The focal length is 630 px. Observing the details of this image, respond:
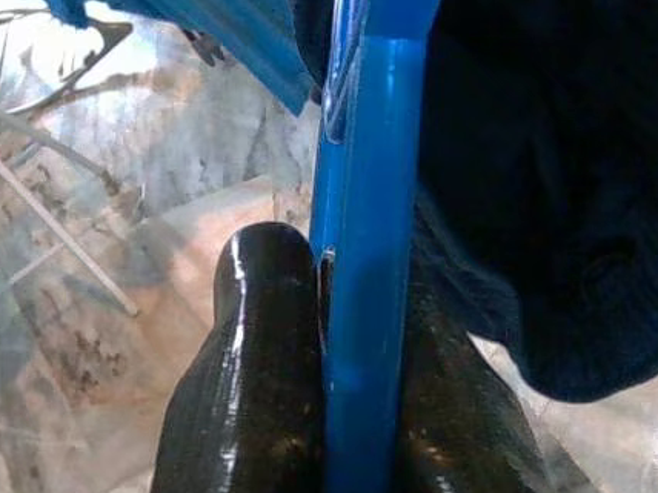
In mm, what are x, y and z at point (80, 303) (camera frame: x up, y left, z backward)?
(-110, 477, -1175)

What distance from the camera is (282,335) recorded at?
0.068 metres

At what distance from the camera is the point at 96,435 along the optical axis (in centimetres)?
102.8

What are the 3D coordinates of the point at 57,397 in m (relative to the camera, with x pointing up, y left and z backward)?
(-0.271, 0.487, -1.098)

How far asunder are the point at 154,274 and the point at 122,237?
0.138m

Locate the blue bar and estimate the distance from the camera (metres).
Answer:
[371,248], 0.060 metres

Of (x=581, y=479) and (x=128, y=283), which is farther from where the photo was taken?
(x=128, y=283)

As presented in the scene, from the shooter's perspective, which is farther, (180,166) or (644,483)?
(180,166)

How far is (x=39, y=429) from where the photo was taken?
3.562 ft

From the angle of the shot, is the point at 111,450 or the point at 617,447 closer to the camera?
the point at 617,447

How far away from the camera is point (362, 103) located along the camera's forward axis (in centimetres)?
6.3

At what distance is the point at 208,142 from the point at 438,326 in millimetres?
1199

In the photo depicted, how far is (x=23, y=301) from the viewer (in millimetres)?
1245

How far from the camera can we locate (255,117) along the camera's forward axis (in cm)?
120.0

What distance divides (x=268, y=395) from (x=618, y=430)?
2.552 feet

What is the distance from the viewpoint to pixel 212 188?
1164mm

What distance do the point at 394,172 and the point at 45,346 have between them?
1.247 meters

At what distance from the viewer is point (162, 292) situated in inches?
43.37
